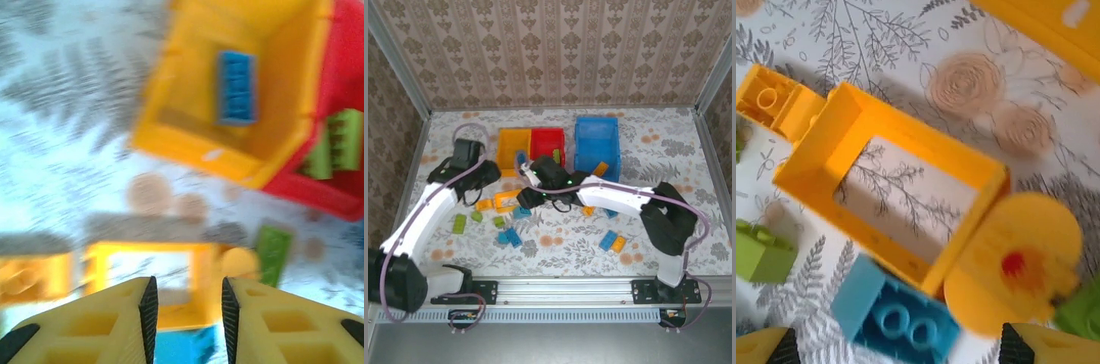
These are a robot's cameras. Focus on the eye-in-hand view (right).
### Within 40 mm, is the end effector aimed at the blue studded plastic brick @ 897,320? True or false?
False.

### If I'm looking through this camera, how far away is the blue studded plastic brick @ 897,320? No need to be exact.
176 mm.

